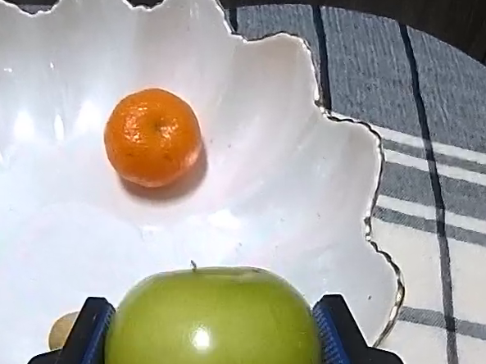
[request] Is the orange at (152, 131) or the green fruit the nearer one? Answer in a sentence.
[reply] The nearer to the camera, of the orange at (152, 131) and the green fruit, is the green fruit.
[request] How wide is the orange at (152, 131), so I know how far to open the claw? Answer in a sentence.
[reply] To grasp the orange at (152, 131), the gripper must open about 4.7 centimetres.
